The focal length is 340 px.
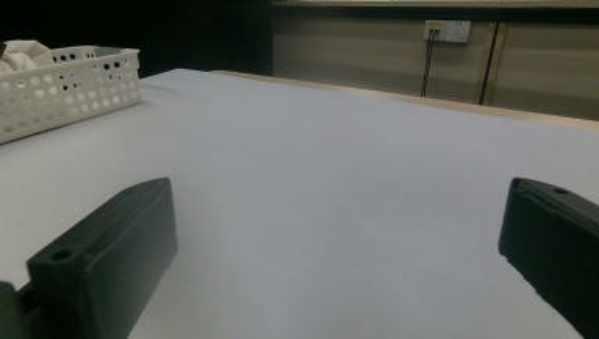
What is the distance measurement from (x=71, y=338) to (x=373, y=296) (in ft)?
0.51

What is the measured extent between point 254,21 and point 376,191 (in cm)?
126.8

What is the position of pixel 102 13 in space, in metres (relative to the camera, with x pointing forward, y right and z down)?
(0.857, -0.497, -0.395)

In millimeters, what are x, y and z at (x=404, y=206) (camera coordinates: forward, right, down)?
(254, 79, 28)

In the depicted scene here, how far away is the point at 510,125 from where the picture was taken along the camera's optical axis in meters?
0.38

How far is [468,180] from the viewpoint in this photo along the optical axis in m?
0.28

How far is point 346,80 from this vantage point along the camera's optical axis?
164.3 centimetres

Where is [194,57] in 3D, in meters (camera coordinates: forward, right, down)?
(1.130, -0.348, -0.374)

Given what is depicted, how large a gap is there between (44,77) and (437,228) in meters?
0.45

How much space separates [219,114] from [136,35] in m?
0.67

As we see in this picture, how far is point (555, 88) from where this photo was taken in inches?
48.43

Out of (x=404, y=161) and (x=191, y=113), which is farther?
(x=191, y=113)

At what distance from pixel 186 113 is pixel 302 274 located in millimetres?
332

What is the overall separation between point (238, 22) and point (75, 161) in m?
1.08

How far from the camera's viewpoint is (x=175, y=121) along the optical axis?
440 millimetres

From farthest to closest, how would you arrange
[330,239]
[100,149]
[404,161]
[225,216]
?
[100,149] → [404,161] → [225,216] → [330,239]

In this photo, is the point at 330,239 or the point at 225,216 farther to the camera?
the point at 225,216

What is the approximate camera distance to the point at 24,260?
0.738ft

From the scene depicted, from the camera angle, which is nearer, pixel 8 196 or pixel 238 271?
pixel 238 271

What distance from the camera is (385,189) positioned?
0.28m

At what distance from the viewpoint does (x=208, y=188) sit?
29.2cm

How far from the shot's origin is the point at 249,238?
234 mm

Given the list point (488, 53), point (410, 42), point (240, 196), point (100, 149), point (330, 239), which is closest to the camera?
point (330, 239)
